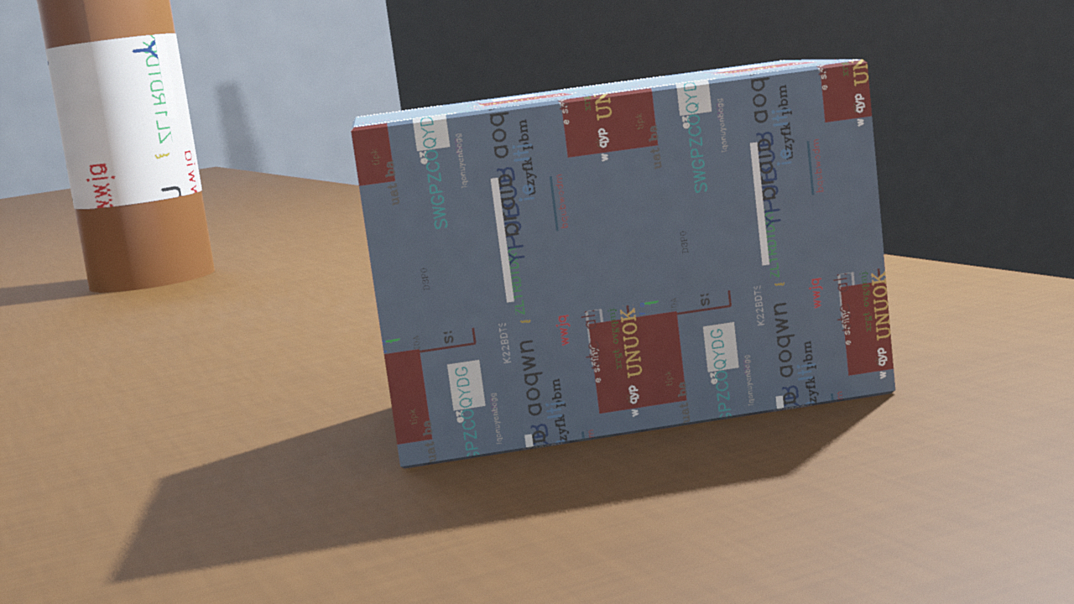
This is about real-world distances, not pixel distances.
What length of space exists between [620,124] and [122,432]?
0.17 meters

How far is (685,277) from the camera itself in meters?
0.33

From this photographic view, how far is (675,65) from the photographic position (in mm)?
1104

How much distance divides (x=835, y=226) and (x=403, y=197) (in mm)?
97

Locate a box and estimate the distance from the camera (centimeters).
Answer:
(626, 257), 32.6 centimeters

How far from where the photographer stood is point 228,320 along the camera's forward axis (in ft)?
1.85

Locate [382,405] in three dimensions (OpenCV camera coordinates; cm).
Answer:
(-4.1, 2.8, 39.3)

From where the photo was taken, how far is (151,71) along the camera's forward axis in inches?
26.77

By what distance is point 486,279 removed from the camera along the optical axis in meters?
0.32

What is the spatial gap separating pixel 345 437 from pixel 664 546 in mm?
126

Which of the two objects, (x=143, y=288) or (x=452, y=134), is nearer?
(x=452, y=134)

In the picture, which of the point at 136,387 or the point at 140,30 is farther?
the point at 140,30

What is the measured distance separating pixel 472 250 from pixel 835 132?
3.33 inches

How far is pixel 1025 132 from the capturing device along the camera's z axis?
77.3cm

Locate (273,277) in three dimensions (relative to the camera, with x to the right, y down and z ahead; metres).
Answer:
(-0.120, -0.011, 0.672)

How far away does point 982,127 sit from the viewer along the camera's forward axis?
0.80 m

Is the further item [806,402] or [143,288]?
[143,288]

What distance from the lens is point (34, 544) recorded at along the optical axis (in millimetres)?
308
